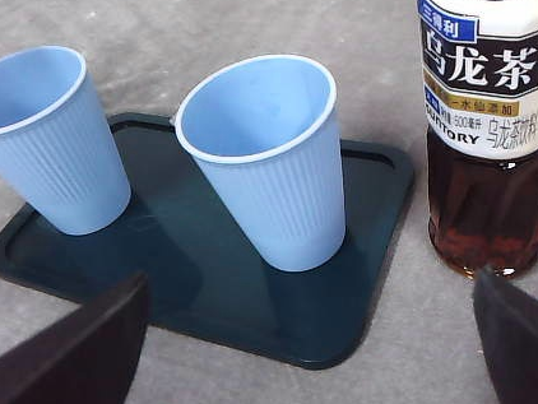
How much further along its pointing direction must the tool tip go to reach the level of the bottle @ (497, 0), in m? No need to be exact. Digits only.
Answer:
0.10
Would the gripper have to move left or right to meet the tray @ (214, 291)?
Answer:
left
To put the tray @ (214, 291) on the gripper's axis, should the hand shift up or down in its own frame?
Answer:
down
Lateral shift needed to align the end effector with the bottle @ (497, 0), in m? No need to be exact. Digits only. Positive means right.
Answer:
0.06
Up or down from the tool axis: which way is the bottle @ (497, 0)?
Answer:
up
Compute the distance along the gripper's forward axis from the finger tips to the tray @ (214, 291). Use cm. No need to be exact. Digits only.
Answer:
18
